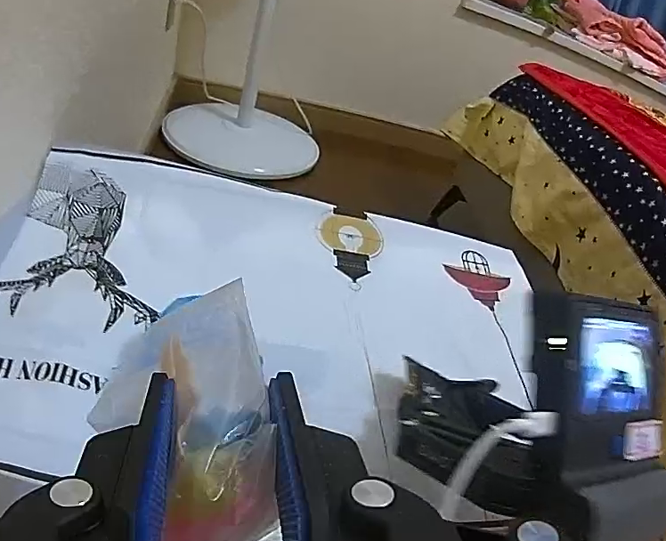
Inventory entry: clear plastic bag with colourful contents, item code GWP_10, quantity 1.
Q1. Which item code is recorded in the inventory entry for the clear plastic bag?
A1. GWP_10

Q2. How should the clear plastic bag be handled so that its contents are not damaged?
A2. Grip it gently, without crushing.

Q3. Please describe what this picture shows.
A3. A gripper with blue-lined jaws holds a clear plastic bag with colourful contents above a white printed surface, with a black device with a lit screen, a white stand base and star-patterned fabric also in view.

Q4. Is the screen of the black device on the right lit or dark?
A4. The screen is lit.

Q5. From the camera, how far is the white printed tablecloth seen at <251, 242>?
A5. 18.1 in

